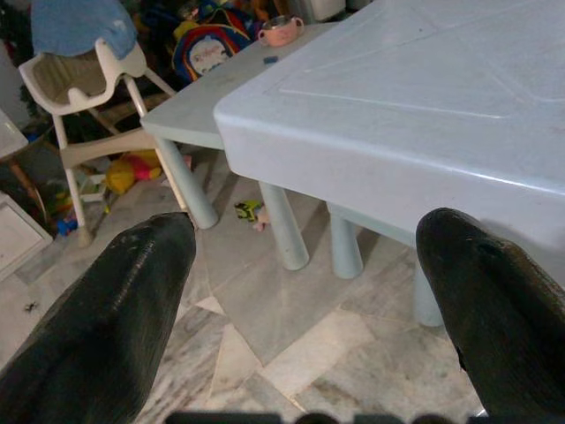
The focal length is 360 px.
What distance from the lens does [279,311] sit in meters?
0.992

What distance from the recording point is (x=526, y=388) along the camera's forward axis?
62mm

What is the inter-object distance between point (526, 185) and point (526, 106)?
57 millimetres

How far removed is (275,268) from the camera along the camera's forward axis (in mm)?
1102

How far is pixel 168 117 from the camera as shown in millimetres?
1050

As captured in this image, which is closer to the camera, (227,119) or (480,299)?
(480,299)

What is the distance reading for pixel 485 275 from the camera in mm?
71

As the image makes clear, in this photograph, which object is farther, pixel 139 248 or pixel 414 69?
pixel 414 69

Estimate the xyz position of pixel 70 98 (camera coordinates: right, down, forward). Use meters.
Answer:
(-0.756, -0.399, 1.260)

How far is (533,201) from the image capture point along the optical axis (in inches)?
4.54

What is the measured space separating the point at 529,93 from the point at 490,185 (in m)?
0.068

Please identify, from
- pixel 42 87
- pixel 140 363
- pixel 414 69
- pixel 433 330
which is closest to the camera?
pixel 140 363

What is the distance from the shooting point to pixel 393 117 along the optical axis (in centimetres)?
17.3

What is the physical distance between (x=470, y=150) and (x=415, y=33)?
0.170 metres

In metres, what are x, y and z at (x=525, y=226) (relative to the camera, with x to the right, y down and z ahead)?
(0.082, 0.005, 0.121)

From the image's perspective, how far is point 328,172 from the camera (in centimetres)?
18.1

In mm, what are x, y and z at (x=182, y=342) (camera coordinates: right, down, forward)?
(-287, 366, 1006)

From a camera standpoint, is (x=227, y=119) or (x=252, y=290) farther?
(x=252, y=290)

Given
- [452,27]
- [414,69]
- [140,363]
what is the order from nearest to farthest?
[140,363] < [414,69] < [452,27]

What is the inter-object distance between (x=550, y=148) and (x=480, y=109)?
0.040 m

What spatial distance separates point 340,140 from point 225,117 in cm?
8.7

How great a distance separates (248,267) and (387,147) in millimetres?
1018

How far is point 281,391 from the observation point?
0.840m
